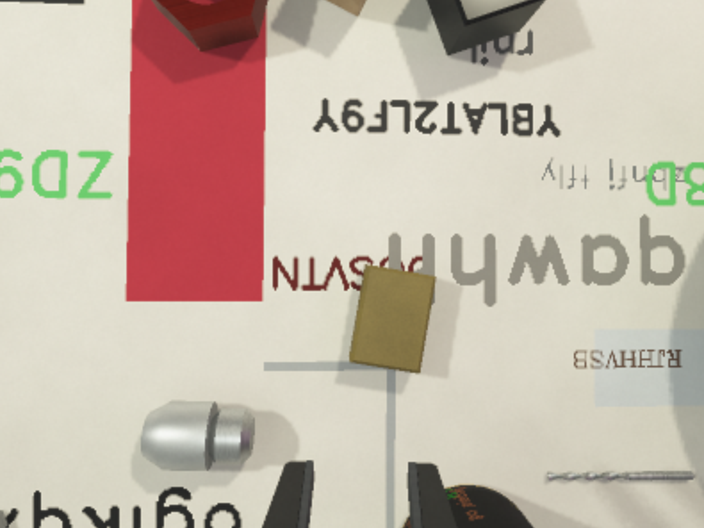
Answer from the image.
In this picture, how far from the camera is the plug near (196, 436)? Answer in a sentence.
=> It's roughly 19.1 centimeters from the lens.
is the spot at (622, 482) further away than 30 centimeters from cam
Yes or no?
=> No
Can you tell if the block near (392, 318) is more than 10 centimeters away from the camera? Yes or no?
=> Yes
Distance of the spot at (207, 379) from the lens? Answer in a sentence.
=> It's about 21.3 centimeters away.
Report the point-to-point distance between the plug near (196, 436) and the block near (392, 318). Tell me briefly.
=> Just about 7.7 centimeters.
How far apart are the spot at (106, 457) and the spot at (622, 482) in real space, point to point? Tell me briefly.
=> 19.6 centimeters or so.
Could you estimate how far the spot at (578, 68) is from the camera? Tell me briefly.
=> Somewhere near 21.8 centimeters.
